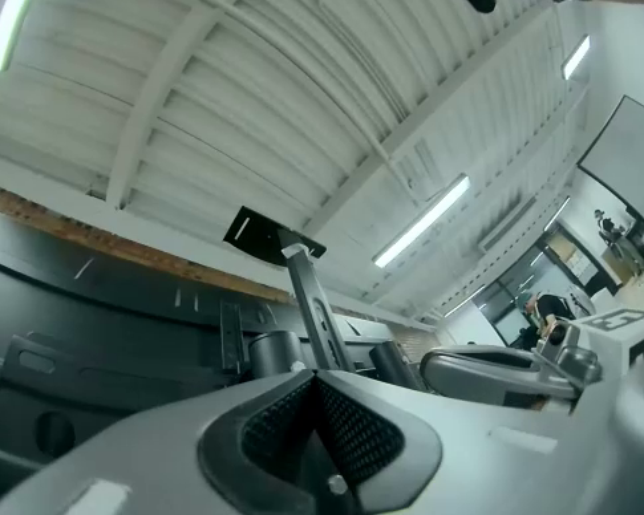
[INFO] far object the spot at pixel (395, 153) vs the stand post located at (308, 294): the spot at pixel (395, 153)
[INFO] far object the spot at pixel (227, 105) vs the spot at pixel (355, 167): the spot at pixel (355, 167)
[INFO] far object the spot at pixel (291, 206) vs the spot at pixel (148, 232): the spot at pixel (291, 206)
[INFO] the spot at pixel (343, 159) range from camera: 144 cm
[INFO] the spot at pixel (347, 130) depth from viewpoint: 130 cm
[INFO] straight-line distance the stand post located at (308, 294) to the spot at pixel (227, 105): 127 cm
